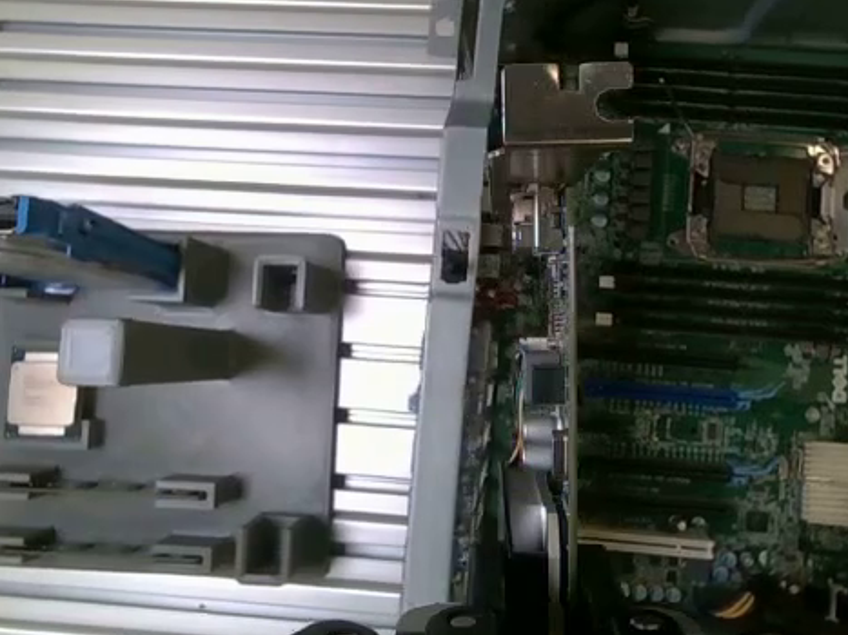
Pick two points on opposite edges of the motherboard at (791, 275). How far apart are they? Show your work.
Physical size ≈ 30.7 cm
Edges: (790, 54), (793, 591)
Size in the image = sqrt((793 - 790)^2 + (591 - 54)^2) = 537 px
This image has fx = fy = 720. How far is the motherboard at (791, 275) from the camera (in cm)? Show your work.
Distance from the camera = focal length * physical size / size in the image = 720 * 30.7 / 537 = 41.2 cm
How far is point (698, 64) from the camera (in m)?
0.42
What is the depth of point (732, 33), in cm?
41.3
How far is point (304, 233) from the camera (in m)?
0.44
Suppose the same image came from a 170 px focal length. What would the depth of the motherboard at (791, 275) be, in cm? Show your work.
Distance from the camera = focal length * physical size / size in the image = 170 * 30.7 / 537 = 9.7 cm
